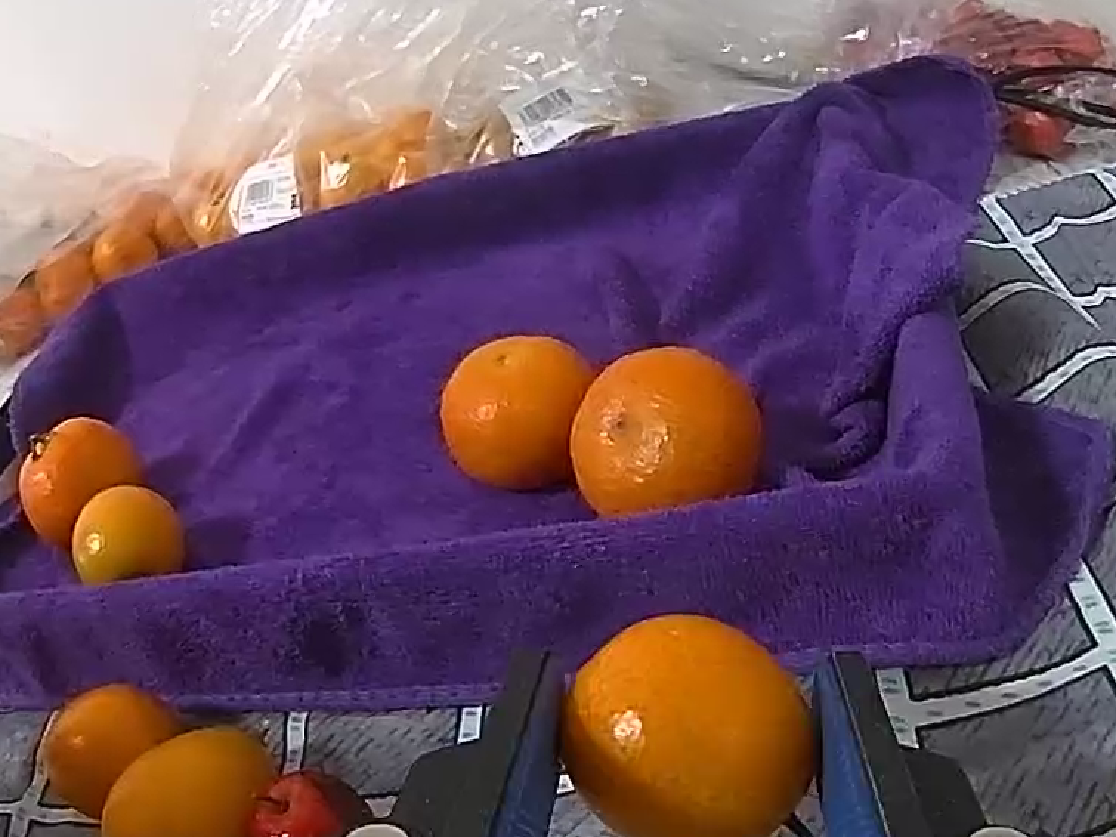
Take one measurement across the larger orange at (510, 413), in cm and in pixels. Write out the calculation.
Actual size ≈ 3.7 cm
Edge pixels: (495, 485), (528, 336)
Size in pixels = √((528 - 495)² + (485 - 336)²) = 153 px
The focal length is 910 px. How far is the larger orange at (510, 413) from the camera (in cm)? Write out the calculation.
Distance from the camera = focal length · actual size / size in pixels = 910 · 3.7 / 153 = 22.0 cm
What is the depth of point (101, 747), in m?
0.158
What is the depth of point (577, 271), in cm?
30.4
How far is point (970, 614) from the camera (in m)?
0.157
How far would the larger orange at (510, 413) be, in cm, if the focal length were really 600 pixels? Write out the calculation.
Distance from the camera = focal length · actual size / size in pixels = 600 · 3.7 / 153 = 14.5 cm
